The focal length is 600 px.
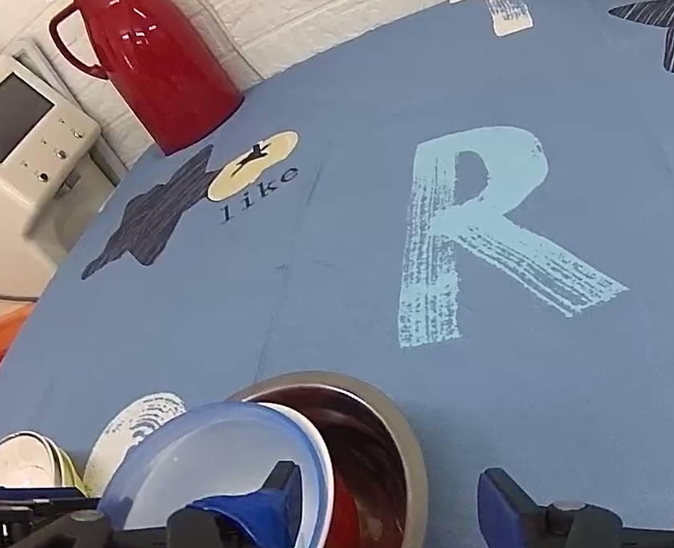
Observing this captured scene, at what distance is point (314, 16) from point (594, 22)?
40.9 centimetres

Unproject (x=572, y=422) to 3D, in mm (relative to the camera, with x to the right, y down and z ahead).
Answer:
(92, 58, 221)

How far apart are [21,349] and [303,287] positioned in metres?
0.398

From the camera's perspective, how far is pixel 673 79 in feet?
1.149

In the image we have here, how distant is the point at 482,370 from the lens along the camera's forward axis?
0.264 metres

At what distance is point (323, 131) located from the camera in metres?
0.564

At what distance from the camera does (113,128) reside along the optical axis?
0.939 meters

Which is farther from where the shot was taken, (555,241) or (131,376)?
(131,376)

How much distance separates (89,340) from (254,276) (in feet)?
0.631

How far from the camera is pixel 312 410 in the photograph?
249 millimetres

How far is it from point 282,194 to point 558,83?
23.9cm

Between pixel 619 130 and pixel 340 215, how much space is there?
0.199 metres

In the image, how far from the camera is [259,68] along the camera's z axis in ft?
2.737

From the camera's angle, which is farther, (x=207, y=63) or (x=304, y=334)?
(x=207, y=63)

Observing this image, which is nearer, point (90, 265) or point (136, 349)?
point (136, 349)

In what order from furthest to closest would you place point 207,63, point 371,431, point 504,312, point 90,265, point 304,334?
point 207,63 > point 90,265 > point 304,334 > point 504,312 > point 371,431

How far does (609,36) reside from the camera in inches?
17.17

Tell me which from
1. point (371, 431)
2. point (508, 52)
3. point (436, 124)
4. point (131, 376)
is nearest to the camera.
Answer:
point (371, 431)

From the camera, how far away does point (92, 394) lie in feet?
1.446

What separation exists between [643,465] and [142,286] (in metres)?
0.447

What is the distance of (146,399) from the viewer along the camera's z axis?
39.4 centimetres

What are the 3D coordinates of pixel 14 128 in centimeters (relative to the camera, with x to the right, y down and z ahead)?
(-48.1, -22.2, 79.1)

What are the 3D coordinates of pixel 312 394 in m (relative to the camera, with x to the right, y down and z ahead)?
(-0.010, 0.049, 0.246)
